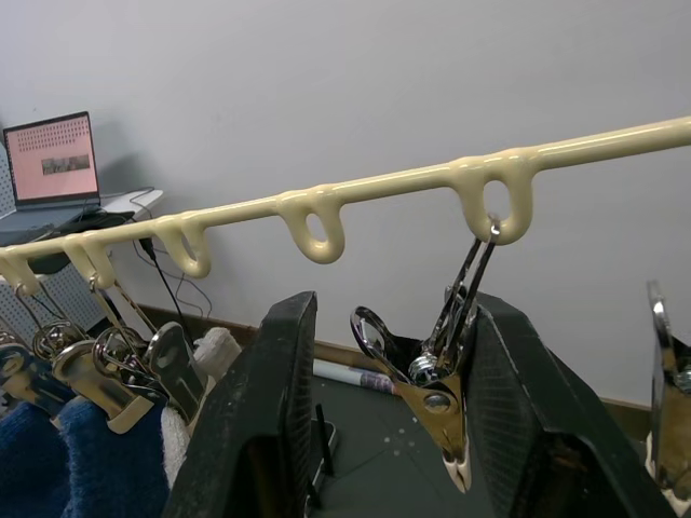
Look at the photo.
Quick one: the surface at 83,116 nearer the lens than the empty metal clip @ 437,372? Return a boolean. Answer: False
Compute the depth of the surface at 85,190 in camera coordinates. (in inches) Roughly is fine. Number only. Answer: 40
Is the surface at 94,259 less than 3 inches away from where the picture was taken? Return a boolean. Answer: False
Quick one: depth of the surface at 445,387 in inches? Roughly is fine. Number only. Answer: 4
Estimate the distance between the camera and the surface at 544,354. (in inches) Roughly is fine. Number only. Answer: 3
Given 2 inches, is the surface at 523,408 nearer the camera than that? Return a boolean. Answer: False
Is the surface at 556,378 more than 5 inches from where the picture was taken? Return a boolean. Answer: False
